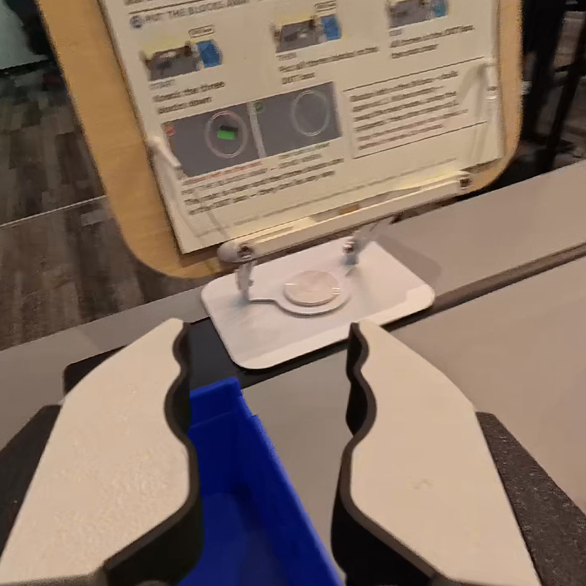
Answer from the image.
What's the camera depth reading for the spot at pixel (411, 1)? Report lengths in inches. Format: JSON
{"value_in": 14.0}
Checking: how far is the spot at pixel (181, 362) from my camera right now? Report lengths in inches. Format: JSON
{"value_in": 4.1}
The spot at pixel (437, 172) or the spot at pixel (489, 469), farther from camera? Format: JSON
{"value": "spot at pixel (437, 172)"}
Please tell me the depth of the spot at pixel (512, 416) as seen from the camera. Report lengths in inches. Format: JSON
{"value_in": 14.2}
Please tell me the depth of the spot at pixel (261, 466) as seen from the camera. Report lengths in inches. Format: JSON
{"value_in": 10.1}
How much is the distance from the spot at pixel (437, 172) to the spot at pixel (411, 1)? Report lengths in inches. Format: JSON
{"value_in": 4.7}
